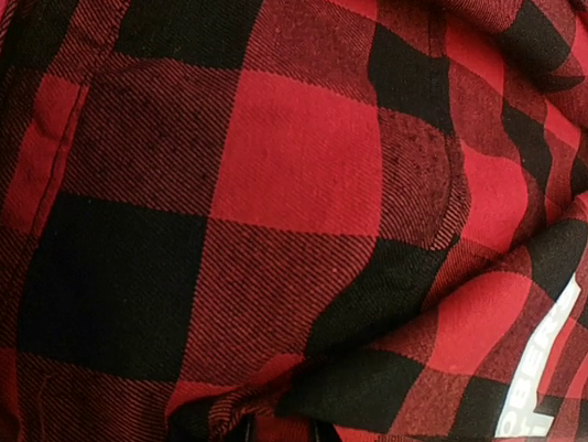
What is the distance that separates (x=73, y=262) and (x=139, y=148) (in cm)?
3.0

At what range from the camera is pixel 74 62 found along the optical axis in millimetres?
74

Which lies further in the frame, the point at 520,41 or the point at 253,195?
the point at 520,41

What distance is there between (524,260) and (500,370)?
4.2 cm

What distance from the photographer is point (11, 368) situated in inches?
2.46

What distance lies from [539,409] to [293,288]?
154 mm

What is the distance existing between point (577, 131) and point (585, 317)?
0.106 m

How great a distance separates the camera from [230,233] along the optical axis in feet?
0.272

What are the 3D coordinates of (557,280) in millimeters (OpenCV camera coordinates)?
(111, 24, 128)

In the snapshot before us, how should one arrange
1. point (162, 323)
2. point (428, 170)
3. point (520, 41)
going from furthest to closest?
1. point (520, 41)
2. point (428, 170)
3. point (162, 323)

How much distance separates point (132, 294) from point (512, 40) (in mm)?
157

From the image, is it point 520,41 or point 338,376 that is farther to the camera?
point 520,41

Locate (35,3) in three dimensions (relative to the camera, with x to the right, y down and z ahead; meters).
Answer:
(-0.064, -0.056, 0.067)

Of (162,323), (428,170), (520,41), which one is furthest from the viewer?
(520,41)

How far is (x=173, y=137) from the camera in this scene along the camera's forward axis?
0.269 feet

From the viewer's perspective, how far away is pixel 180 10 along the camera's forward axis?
0.083 m

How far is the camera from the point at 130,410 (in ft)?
0.234

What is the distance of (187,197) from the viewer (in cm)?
8.2

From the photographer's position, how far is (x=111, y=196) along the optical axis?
3.02 inches

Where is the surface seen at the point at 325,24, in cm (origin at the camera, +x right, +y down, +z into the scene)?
(1.0, -6.1, 10.4)

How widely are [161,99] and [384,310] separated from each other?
0.081m

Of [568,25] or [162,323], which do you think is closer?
[162,323]

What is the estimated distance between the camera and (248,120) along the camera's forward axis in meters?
0.087
